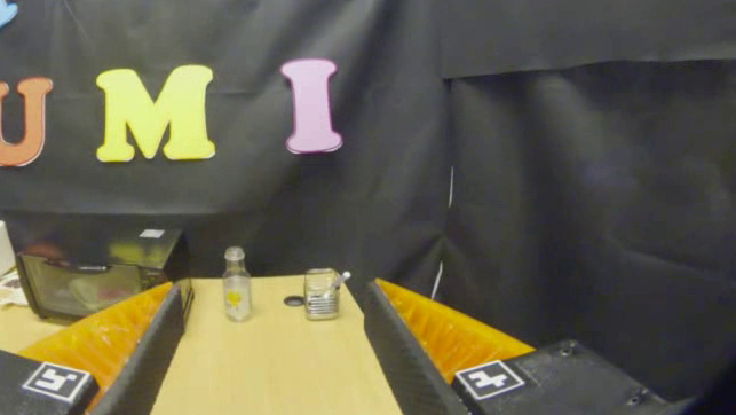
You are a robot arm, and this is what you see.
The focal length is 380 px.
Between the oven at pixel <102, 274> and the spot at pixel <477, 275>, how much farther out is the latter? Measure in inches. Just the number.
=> 21.7
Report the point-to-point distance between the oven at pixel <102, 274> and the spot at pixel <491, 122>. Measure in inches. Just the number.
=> 41.3
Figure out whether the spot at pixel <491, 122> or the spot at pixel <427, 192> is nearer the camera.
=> spot at pixel <491, 122>
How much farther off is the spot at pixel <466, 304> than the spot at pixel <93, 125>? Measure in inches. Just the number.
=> 13.3
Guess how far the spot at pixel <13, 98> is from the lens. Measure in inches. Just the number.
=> 25.4
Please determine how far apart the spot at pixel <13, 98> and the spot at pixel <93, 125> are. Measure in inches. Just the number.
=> 12.0
